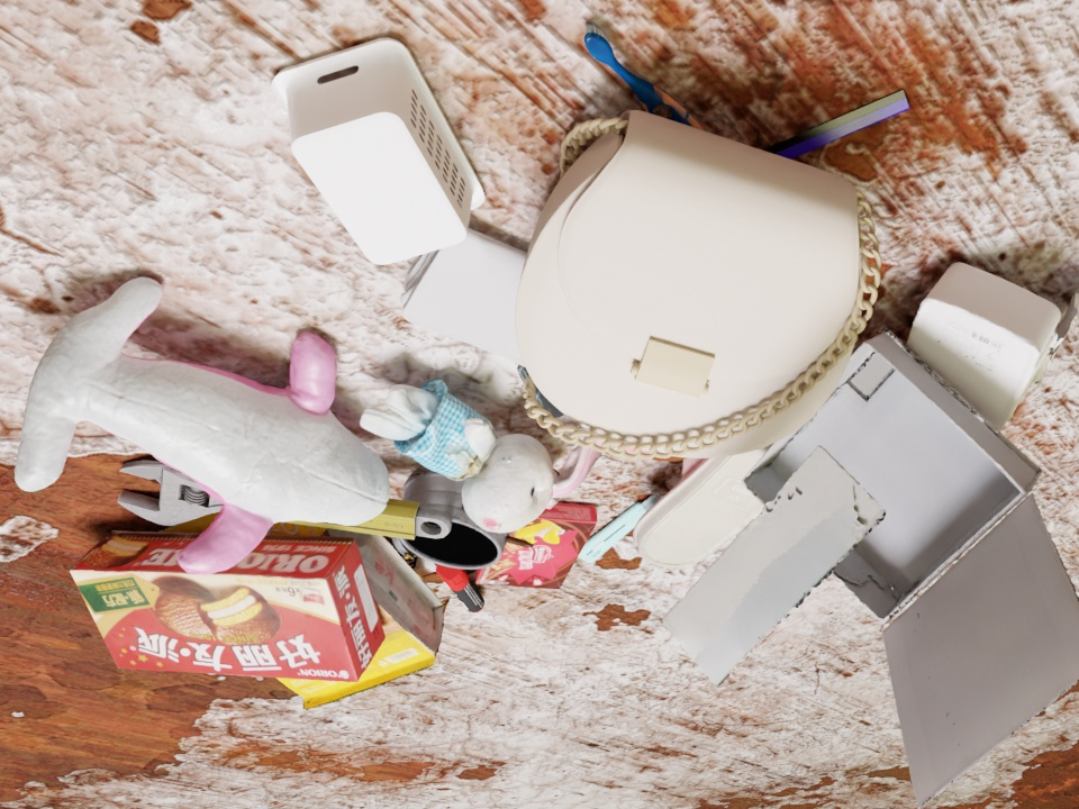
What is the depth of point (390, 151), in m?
0.581
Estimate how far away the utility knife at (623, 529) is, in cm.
100.7
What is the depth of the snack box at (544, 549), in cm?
100.4
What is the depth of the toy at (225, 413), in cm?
74.9
